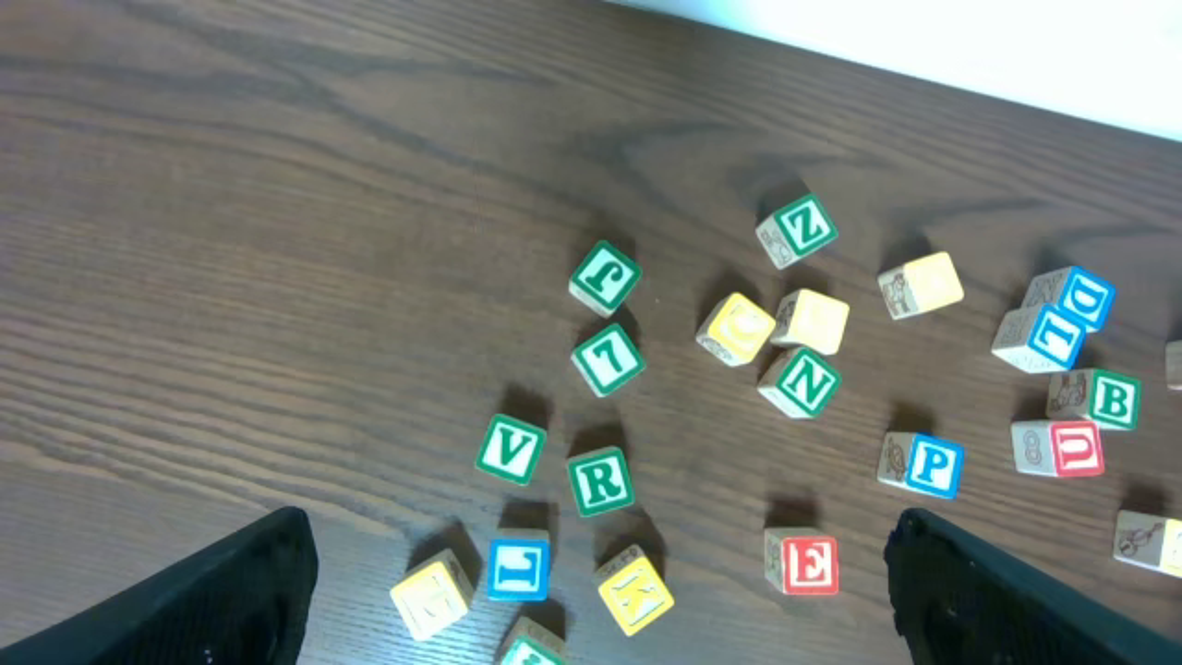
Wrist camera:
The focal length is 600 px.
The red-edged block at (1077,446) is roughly 2.8 cm across.
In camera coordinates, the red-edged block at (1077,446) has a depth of 34.0 cm.
